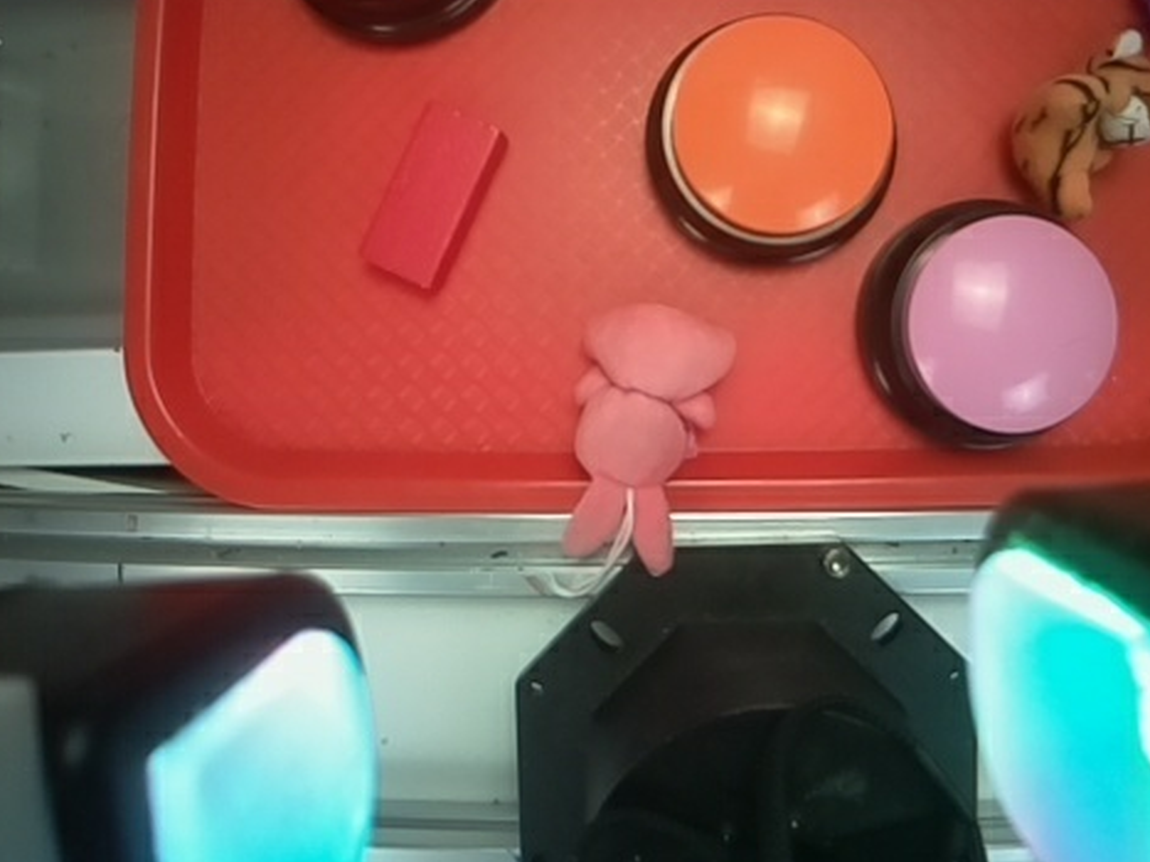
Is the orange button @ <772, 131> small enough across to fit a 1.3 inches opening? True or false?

false

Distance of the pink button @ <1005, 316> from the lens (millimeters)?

257 millimeters

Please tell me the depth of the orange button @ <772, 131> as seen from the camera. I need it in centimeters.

26 centimeters

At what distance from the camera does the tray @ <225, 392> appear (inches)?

11 inches

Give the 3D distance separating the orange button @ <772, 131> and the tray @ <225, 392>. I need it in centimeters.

21 centimeters

